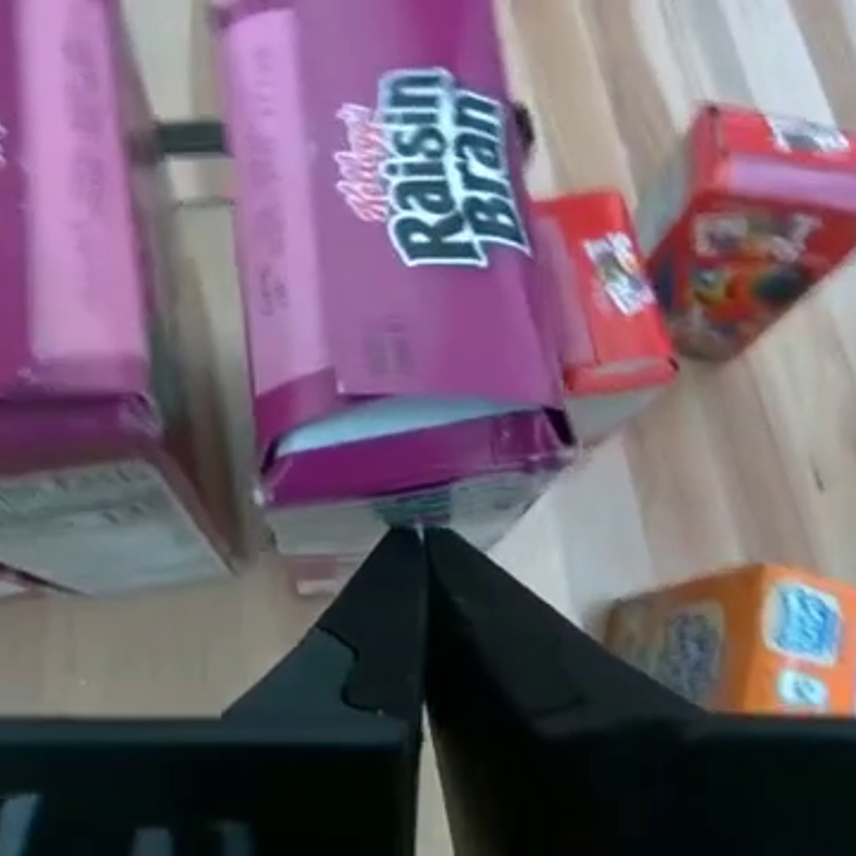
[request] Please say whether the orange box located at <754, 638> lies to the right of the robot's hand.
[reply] yes
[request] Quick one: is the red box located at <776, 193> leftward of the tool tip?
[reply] no
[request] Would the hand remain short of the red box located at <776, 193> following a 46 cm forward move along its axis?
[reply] no
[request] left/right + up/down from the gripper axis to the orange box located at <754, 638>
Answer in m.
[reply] right by 0.112 / down by 0.082
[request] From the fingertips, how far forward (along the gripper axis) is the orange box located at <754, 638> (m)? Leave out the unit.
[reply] 0.096
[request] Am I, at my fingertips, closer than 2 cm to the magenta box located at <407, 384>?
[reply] no
